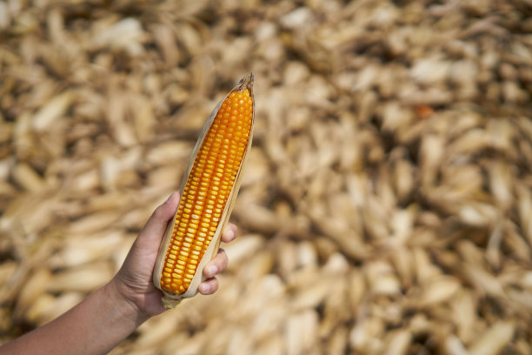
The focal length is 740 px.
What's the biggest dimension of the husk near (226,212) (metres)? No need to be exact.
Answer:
around 0.21 metres
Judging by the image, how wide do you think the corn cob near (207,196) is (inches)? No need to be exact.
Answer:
Around 2 inches, I'd say.
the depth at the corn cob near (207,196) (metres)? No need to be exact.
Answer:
It's roughly 0.62 metres from the lens.
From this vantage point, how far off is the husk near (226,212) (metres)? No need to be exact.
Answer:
About 0.63 metres from the camera.
